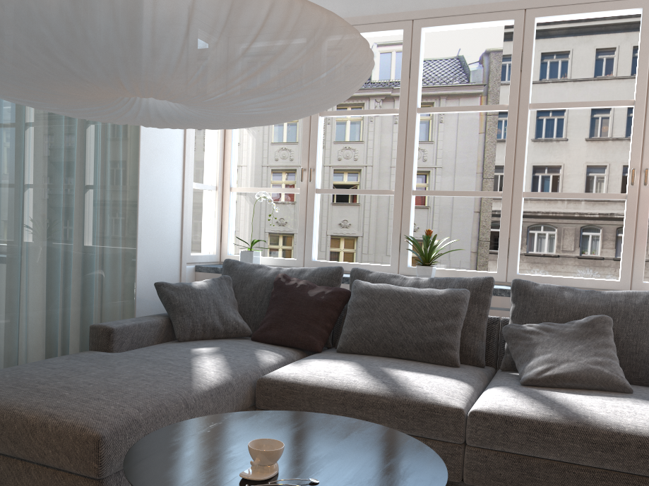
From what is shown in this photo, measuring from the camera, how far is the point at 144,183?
12.6 feet

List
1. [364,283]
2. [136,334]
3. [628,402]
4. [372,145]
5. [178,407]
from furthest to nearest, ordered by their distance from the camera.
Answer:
[372,145]
[364,283]
[136,334]
[628,402]
[178,407]

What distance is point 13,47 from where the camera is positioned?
154cm

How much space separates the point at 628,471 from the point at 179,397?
5.51 ft

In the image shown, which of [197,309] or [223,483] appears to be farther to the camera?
[197,309]

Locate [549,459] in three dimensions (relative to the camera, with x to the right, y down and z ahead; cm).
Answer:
(86, 83, 236)

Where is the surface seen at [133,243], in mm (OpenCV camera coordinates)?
(-1156, 5, 3770)

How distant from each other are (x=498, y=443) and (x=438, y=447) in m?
0.24

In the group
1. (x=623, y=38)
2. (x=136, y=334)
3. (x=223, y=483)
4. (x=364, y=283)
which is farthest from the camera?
(x=623, y=38)

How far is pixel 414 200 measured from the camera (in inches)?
1499

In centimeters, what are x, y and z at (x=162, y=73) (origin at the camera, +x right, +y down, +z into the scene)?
(-42, -44, 163)

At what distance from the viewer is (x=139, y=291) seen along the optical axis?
3833 mm

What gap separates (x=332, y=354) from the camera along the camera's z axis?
10.8ft

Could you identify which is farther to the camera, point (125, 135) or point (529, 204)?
point (529, 204)

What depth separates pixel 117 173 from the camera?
11.9 ft

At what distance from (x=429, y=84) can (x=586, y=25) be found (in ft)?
45.7

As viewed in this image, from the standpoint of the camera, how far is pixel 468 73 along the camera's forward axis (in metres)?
58.3

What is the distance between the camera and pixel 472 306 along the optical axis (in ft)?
10.9

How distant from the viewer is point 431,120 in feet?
197

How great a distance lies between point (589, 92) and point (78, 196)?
57.4 metres

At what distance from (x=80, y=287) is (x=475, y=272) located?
92.8 inches

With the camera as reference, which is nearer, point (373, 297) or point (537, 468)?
point (537, 468)

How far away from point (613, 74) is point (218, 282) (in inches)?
2239
